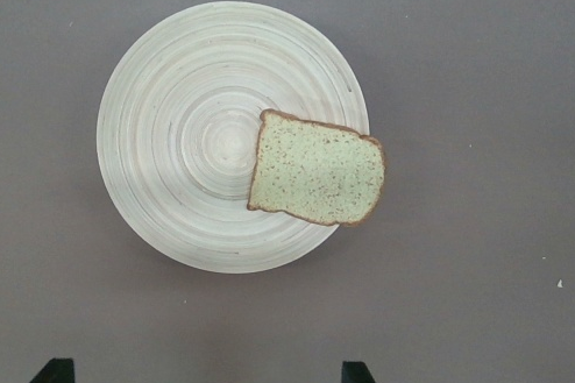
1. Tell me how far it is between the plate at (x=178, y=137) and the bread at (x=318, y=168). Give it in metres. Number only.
0.162
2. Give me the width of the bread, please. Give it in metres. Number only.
0.139
